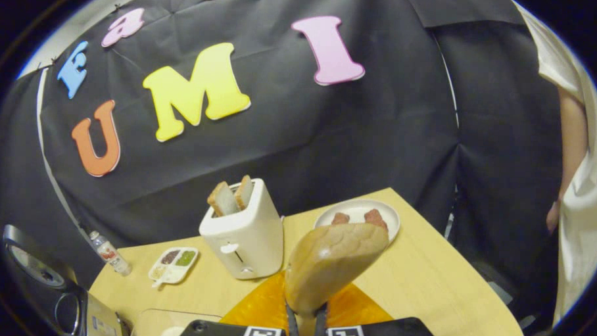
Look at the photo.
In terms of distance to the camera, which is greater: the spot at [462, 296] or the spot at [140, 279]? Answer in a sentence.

I'd go with the spot at [140, 279].

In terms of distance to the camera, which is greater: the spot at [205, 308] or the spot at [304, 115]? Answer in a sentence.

I'd go with the spot at [304, 115].

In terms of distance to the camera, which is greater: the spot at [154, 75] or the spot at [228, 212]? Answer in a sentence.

I'd go with the spot at [154, 75].

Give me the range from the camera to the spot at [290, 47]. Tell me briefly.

587 millimetres, roughly.

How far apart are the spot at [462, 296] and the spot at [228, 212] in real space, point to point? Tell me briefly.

Roughly 487 millimetres in a straight line.

